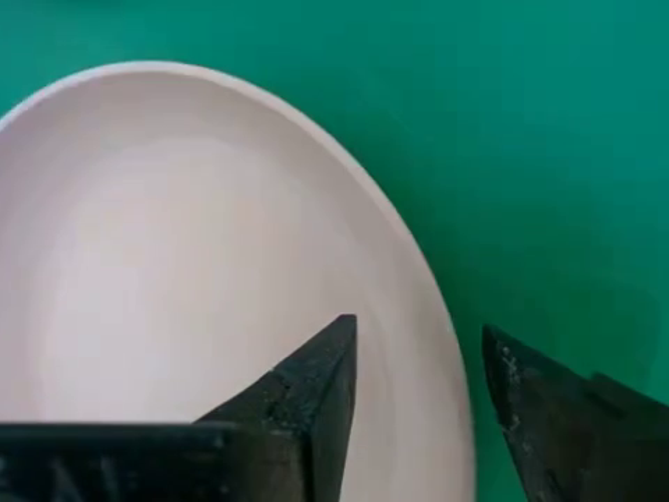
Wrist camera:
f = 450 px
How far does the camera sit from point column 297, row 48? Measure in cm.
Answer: around 12.7 cm
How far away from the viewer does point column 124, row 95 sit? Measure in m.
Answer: around 0.138 m
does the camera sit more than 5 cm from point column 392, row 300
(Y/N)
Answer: Y
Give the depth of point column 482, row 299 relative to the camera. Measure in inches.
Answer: around 4.2 in
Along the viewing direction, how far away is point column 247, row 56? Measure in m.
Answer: around 0.134 m
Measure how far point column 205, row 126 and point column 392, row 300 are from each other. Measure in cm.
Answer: around 7.5 cm
